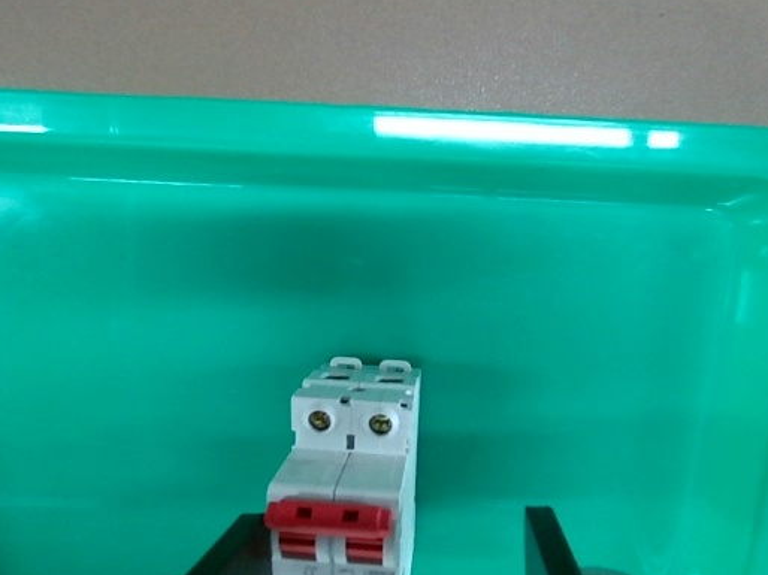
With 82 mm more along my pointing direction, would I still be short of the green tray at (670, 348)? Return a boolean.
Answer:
False
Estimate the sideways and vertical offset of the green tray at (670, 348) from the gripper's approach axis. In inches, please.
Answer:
3.8 in right and 1.7 in up
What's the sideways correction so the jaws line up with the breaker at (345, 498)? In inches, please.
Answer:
0.5 in left
